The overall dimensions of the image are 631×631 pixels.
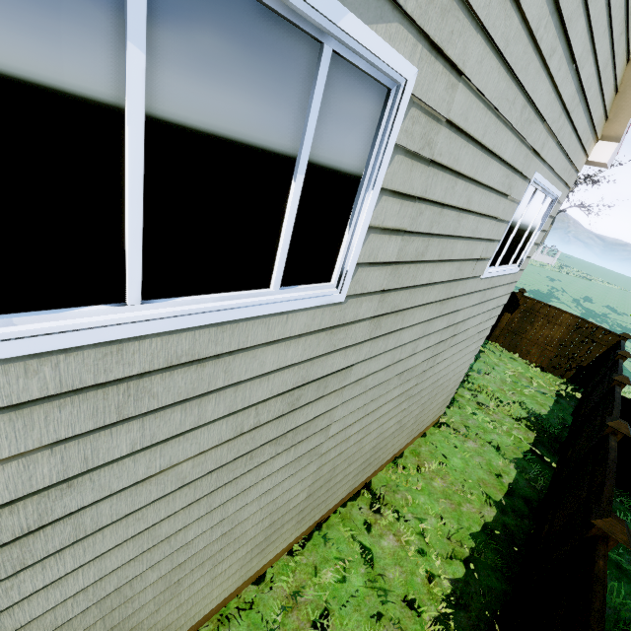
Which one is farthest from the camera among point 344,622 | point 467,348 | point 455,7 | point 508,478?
point 508,478

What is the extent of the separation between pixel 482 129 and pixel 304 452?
10.5 ft

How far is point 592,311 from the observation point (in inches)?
1062

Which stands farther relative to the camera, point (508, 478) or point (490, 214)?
point (508, 478)

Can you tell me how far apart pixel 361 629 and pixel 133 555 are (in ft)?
11.3

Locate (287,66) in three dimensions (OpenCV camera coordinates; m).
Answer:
(-0.11, -1.01, 1.29)

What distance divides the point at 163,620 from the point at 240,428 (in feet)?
7.19

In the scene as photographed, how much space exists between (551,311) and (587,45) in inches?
449

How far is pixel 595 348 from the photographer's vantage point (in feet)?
37.4

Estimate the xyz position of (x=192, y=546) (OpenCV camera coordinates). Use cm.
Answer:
(-98, 185, 252)

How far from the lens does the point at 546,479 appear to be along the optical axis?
23.2 ft

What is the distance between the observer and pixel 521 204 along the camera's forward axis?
422cm

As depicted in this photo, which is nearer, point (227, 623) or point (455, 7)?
point (455, 7)

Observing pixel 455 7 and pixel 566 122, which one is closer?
pixel 455 7

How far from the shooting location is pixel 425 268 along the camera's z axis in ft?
9.86

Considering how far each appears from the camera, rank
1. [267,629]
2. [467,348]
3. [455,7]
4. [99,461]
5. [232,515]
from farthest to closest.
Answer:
[467,348] → [267,629] → [232,515] → [455,7] → [99,461]

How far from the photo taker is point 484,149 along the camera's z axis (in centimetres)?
268

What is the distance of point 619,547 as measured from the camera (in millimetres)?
5945

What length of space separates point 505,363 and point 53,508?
44.8 ft

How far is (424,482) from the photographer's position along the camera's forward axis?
6133 millimetres

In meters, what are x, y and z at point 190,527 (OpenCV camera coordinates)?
(-0.94, 1.60, 2.37)

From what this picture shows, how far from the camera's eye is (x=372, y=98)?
1.66 metres

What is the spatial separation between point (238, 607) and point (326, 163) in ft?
16.0
